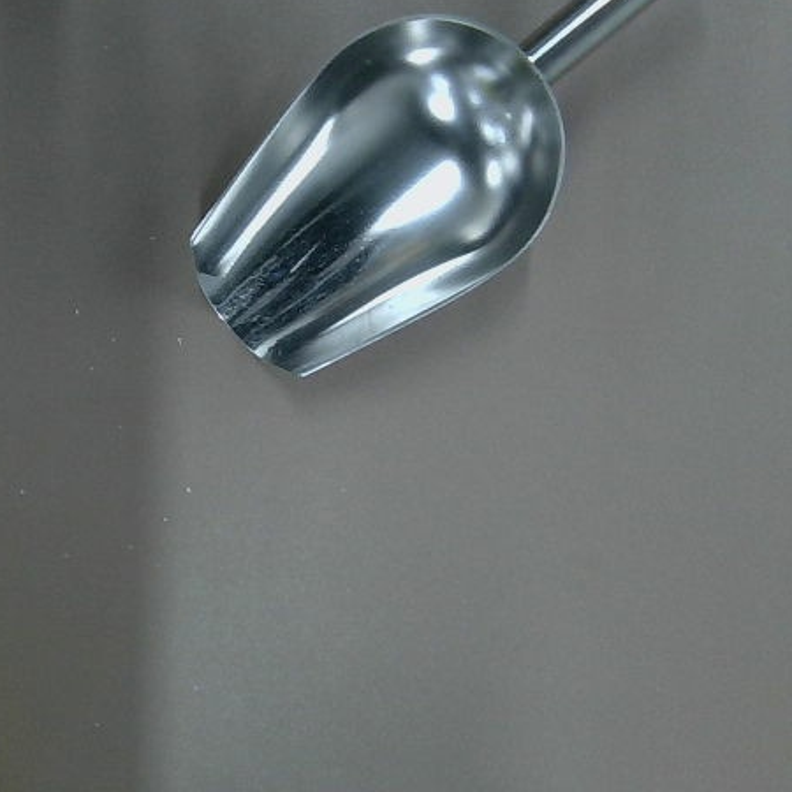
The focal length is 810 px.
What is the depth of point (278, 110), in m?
0.33
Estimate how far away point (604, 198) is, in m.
0.33
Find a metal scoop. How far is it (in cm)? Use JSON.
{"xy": [405, 176], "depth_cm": 30.4}
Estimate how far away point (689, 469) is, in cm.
34.2
